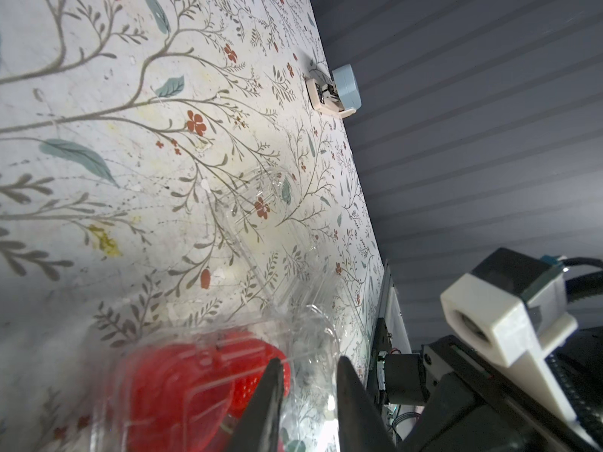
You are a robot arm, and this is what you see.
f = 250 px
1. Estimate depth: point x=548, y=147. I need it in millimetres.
Looks like 459mm.
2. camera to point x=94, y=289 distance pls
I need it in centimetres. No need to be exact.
I'd say 10cm.
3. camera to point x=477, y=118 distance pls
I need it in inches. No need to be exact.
It's 19in away.
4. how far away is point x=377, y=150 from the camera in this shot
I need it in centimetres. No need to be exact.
Around 58cm.
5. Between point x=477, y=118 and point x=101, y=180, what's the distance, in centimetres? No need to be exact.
Approximately 60cm.
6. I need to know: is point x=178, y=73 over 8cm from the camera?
Yes.
